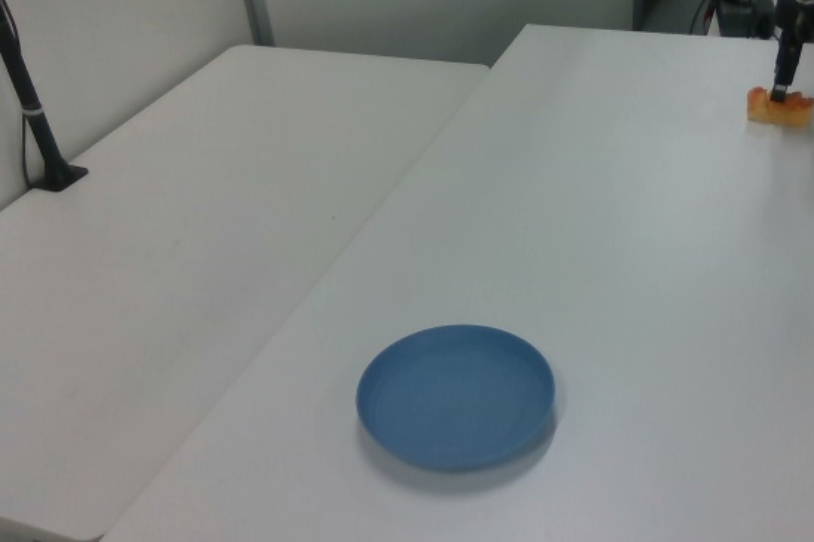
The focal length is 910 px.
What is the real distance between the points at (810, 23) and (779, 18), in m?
0.048
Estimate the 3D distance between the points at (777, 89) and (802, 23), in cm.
11.2
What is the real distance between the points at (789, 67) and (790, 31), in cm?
5.5
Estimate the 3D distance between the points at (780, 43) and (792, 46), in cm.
3.1
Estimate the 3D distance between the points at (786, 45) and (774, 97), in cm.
8.6
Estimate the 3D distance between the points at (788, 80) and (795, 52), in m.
0.047
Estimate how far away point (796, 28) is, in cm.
140.7
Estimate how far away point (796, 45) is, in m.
1.422
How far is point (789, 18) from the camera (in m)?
1.403
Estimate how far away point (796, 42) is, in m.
1.420
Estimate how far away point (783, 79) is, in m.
1.435
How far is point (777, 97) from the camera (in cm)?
147.3
